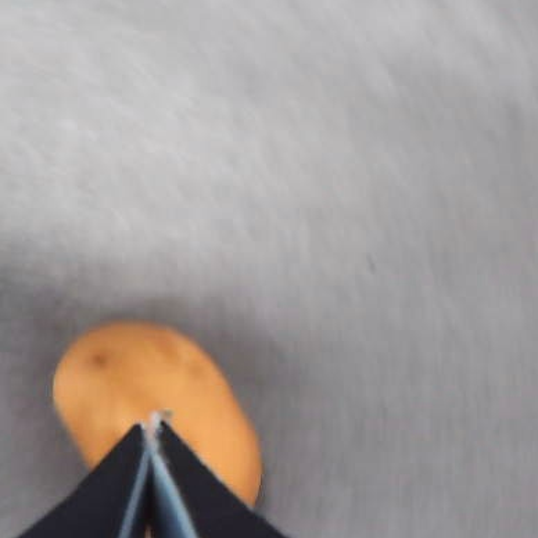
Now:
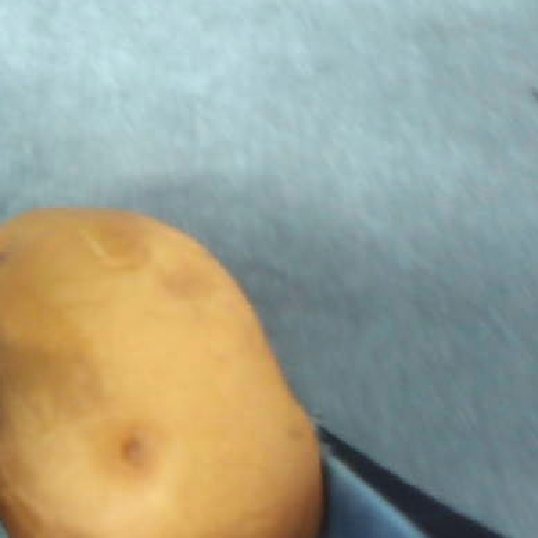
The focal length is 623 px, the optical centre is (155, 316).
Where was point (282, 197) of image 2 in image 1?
[223, 312]
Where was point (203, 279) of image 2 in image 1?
[190, 376]
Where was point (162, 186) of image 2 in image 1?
[155, 298]
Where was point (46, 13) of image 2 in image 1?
[88, 177]
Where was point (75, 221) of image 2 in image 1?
[130, 341]
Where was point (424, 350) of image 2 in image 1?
[294, 408]
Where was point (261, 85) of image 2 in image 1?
[216, 240]
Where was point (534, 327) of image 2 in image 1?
[352, 400]
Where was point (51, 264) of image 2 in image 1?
[123, 365]
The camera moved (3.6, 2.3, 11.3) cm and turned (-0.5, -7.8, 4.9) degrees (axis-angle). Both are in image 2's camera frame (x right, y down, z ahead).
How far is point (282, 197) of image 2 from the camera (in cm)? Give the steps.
Same point in image 1: (223, 312)
Lens distortion: small
Corrected for the turn = (223, 312) rotated by (0.5, 7.8, -4.9) degrees = (310, 297)
Shift in y = 297 − 197 = 100 px
Pixels from centre = 297 − 316 = -19 px
Depth = (focal length × move down − pixels from centre × move ahead) ÷ shift = (623 × 2.3 − (-19) × 11.3) ÷ 100 = (1432.9 − (-214.7)) ÷ 100 = 1647.6 ÷ 100 = 16.5 cm
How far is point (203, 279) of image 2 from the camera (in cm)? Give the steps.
Same point in image 1: (190, 376)
Lens distortion: small
Corrected for the turn = (190, 376) rotated by (0.5, 7.8, -4.9) degrees = (281, 365)
Shift in y = 365 − 279 = 86 px
Pixels from centre = 365 − 316 = 49 px
Depth = (focal length × move down − pixels from centre × move ahead) ÷ shift = (623 × 2.3 − 49 × 11.3) ÷ 86 = (1432.9 − 553.7) ÷ 86 = 879.2 ÷ 86 = 10.2 cm
